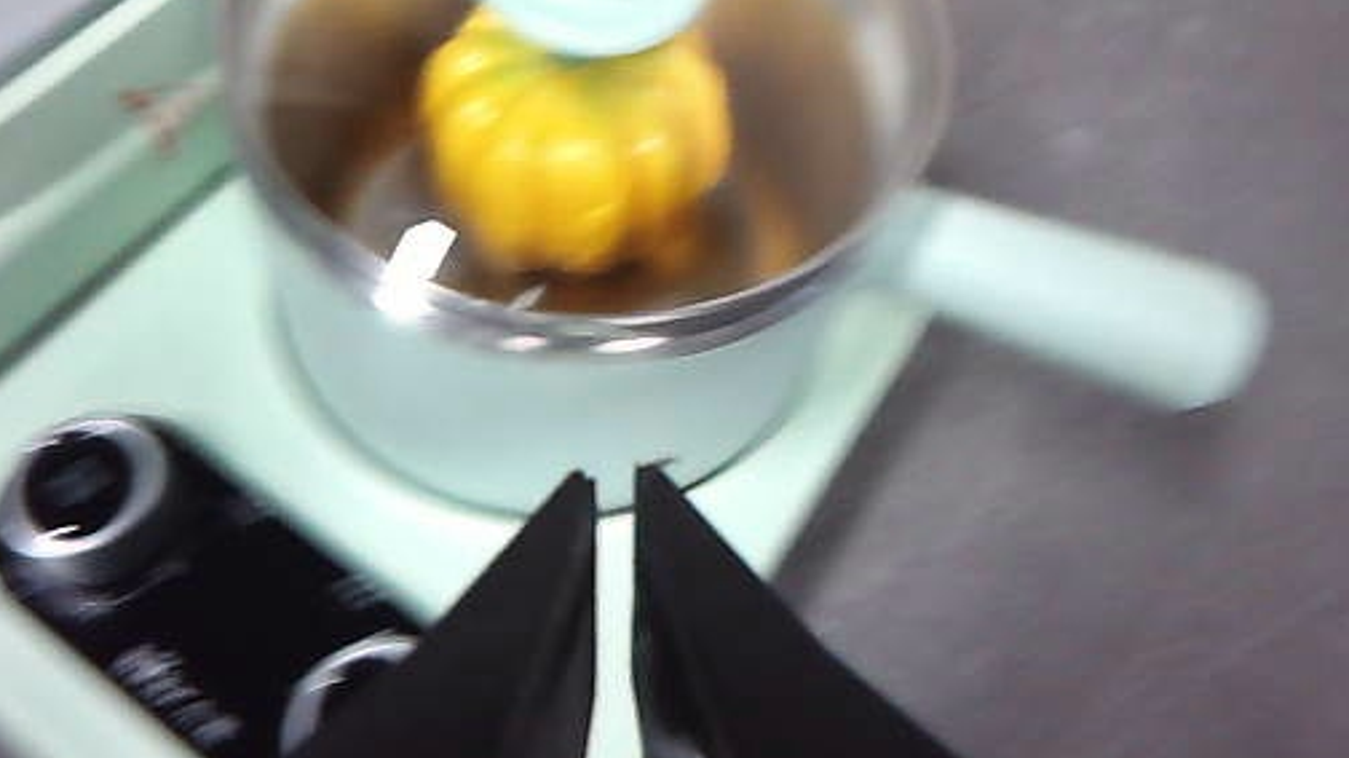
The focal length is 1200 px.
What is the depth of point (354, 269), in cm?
23.2
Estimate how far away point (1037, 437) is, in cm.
37.6
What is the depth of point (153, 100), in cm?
31.1
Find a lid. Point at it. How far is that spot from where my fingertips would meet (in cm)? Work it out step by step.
Where the fingertips would meet: pixel (620, 511), depth ~ 12.3 cm
Lid: pixel (598, 38), depth ~ 25.0 cm
Forward = object depth - fingertip depth = 25.0 - 12.3 = 12.7 cm
Right of the fingertips ~ -0.4 cm
Down from the fingertips ~ -6.8 cm
Total distance = sqrt(forward**2 + right**2 + down**2) = sqrt(12.7**2 + (-0.4)**2 + (-6.8)**2) = 14.4 cm
